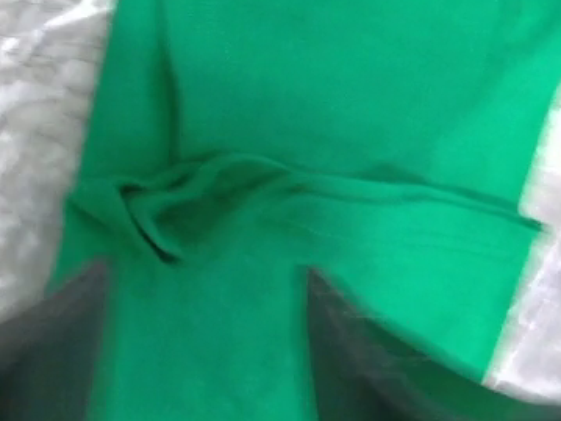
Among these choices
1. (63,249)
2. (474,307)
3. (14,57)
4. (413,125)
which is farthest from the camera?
(474,307)

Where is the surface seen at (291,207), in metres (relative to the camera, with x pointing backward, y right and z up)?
(-0.234, 0.004, 0.001)

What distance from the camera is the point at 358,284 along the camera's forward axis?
0.269 meters

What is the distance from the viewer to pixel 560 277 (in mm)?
367

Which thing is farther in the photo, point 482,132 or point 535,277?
point 535,277

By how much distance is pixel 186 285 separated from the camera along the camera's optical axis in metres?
0.223

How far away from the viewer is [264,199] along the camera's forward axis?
0.743ft

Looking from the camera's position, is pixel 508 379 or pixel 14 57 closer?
pixel 14 57

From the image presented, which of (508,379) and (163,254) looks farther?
(508,379)

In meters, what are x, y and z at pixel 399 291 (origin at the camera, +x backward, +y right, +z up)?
(-0.284, 0.053, -0.037)

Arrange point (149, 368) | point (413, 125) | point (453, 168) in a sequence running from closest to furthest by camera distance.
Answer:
1. point (149, 368)
2. point (413, 125)
3. point (453, 168)

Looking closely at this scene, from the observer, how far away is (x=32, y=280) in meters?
0.197

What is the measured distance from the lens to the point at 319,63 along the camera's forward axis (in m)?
0.223

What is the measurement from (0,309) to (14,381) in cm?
12.9

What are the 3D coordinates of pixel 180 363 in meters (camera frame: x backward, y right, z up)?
(-0.231, -0.038, -0.058)

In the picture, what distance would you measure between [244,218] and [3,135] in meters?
0.088

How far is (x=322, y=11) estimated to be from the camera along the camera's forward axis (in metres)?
0.218

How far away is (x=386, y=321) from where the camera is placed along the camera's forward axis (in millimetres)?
286

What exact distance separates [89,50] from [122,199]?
48mm

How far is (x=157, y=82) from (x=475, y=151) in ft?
0.504

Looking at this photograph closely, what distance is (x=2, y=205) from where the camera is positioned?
185 mm

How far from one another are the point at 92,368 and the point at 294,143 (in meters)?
0.126

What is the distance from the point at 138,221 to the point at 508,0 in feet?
0.604
